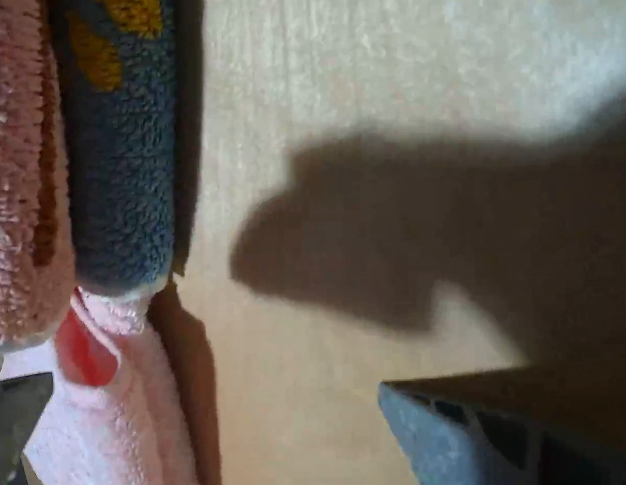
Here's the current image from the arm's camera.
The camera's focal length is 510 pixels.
Prompt: Tell me how far into the scene the spot at pixel column 97, row 235 sits, measured from the camera.
Response: ~13.5 cm.

Prompt: I want to know how far the spot at pixel column 97, row 235 is from the spot at pixel column 199, row 1.
Response: ~6.9 cm.

Prompt: For this image, determine the depth of the spot at pixel column 199, row 1.
Response: ~12.4 cm.

Prompt: Along the viewing direction, how far away is the spot at pixel column 332, row 435?
Response: ~13.9 cm.

